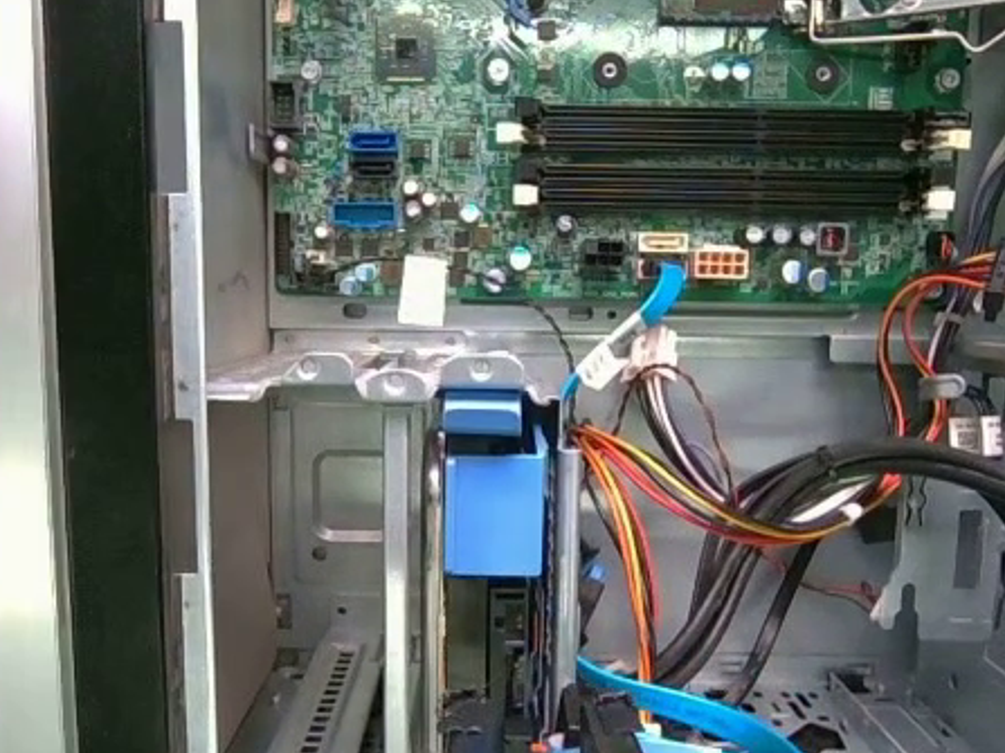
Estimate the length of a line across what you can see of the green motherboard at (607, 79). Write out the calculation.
True size ≈ 24.4 cm
Endpoints: (272, 74), (964, 85)
Size in pixels = √((964 − 272)² + (85 − 74)²) = 692 px
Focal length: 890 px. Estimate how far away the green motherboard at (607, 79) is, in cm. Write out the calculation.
Distance from the camera = focal length × true size ÷ size in pixels = 890 × 24.4 ÷ 692 = 31.4 cm
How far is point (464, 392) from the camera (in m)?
0.188
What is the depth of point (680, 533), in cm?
34.5
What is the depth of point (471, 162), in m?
0.319
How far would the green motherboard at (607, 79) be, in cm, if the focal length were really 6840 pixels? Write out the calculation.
Distance from the camera = focal length × true size ÷ size in pixels = 6840 × 24.4 ÷ 692 = 241.2 cm
